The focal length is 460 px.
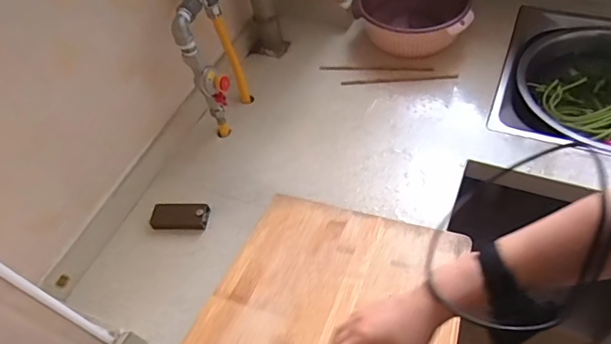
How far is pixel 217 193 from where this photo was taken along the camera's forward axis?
823 millimetres

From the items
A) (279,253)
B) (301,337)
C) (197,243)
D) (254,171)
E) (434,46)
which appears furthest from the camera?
(434,46)

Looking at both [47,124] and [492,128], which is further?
[492,128]

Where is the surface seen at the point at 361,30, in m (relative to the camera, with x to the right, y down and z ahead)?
(0.128, -0.315, 1.035)

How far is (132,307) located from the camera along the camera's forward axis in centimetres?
71.0

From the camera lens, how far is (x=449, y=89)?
0.907m

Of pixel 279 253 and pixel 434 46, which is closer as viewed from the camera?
pixel 279 253

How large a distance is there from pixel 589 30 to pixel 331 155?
63.9 cm

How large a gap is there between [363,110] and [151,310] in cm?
52.2

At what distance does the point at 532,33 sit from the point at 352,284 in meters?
0.748

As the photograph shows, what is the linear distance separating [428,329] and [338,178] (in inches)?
15.48

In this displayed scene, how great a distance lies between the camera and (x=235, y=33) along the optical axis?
1.054 m

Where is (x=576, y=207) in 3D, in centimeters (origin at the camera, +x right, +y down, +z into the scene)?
(25.1, 3.3, 40.4)

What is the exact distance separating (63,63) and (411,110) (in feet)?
1.925

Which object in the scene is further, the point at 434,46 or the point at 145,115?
the point at 434,46

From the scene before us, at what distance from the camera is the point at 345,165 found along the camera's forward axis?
2.672 ft

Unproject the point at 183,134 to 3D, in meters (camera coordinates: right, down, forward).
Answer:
(-0.224, -0.068, 0.877)

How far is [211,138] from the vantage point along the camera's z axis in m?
0.901

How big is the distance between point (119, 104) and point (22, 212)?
222mm

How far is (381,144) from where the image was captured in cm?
84.0

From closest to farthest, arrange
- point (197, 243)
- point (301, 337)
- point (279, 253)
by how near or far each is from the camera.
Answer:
1. point (301, 337)
2. point (279, 253)
3. point (197, 243)

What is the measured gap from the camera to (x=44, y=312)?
514 mm

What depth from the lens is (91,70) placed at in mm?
738
